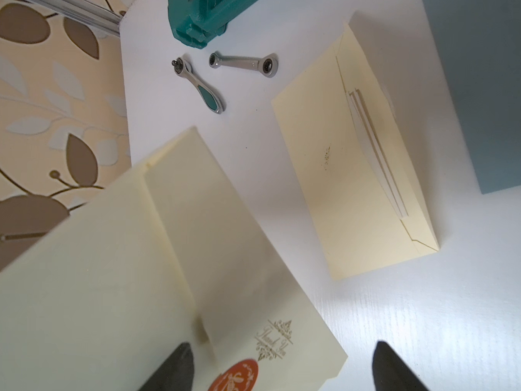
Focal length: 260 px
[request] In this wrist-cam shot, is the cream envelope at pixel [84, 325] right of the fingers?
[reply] no
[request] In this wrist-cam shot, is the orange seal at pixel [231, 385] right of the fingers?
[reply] no
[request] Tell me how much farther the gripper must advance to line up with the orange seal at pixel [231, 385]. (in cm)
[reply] 0.6 cm
